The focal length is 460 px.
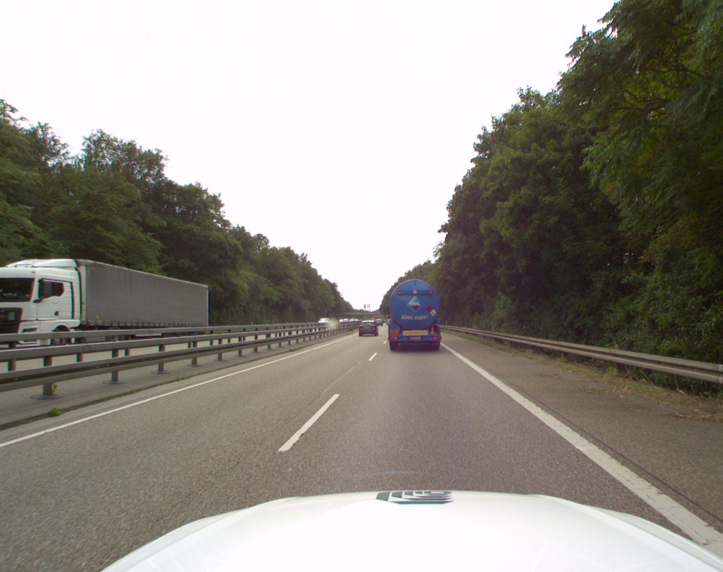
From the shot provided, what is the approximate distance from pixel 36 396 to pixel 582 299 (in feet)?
62.2

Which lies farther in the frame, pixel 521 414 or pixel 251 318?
pixel 251 318

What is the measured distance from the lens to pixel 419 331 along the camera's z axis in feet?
66.6

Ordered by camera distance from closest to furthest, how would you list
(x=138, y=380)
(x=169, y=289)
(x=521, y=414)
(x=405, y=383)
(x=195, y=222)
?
(x=521, y=414) → (x=405, y=383) → (x=138, y=380) → (x=169, y=289) → (x=195, y=222)

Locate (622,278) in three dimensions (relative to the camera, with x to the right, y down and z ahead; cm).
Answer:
(1060, -31, 1755)

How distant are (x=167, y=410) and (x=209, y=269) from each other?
4678 cm

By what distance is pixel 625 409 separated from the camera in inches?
276

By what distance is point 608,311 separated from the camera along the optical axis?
1794cm

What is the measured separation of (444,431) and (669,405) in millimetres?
4322

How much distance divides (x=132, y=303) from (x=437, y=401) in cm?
2206

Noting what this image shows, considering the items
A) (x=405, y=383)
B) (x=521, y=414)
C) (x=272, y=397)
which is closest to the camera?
(x=521, y=414)

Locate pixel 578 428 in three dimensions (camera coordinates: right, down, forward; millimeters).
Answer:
(3050, 1958, 6008)

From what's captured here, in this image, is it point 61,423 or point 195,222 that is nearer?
point 61,423

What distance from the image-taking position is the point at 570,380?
412 inches

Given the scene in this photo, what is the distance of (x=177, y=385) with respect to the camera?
11.5 meters

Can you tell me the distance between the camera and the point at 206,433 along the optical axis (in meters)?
6.46

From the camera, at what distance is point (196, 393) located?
10.1 metres

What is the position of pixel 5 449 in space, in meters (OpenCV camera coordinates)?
(-4.24, 1.97, 5.90)

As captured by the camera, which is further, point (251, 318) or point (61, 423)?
point (251, 318)

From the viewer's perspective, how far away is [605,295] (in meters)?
17.6

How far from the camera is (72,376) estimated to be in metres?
9.43

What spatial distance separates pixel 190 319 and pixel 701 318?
29.6 meters

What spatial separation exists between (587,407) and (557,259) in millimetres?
14117
